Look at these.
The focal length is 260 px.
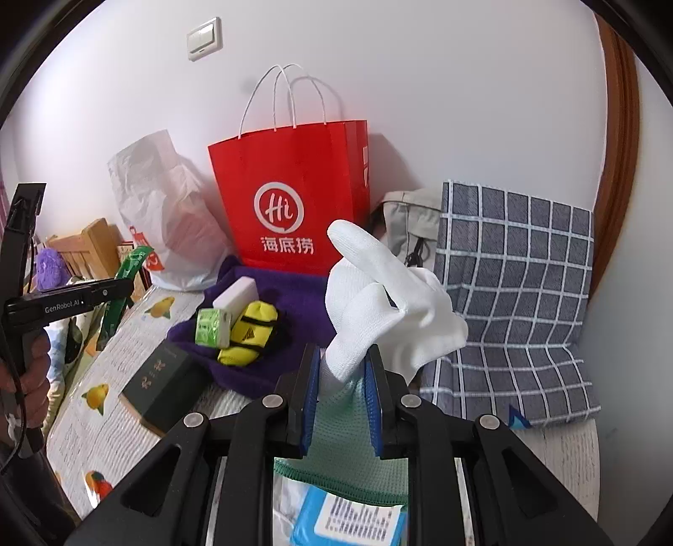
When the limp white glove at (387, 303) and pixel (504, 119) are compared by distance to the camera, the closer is the limp white glove at (387, 303).
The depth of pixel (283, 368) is 32.9 centimetres.
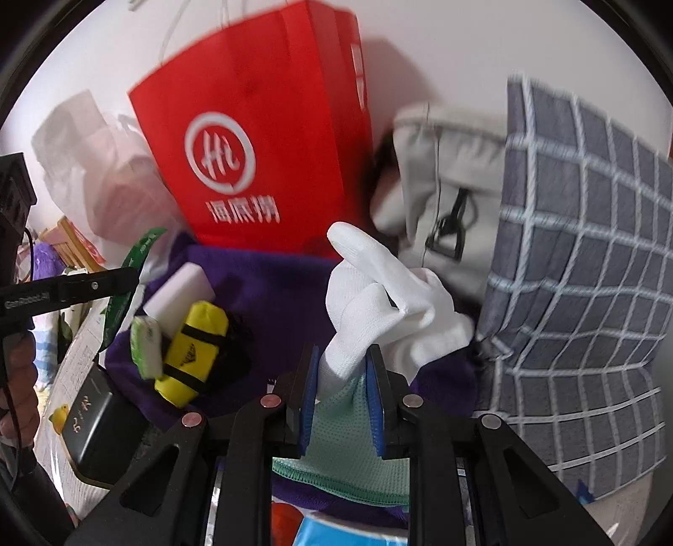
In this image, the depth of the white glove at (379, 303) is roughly 12.2 centimetres.
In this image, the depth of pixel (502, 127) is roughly 13.1 centimetres.
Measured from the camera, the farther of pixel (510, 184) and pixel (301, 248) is pixel (301, 248).
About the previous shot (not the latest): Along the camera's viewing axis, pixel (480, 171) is 37.2 centimetres out.
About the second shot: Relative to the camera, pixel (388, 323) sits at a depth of 11.7 centimetres.
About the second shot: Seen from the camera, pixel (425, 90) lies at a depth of 21.1 centimetres.
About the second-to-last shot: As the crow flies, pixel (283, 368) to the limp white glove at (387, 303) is 25.1 centimetres.
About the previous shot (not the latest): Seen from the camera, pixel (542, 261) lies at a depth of 26.9 centimetres.
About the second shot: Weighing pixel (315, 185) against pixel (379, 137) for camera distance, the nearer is pixel (315, 185).
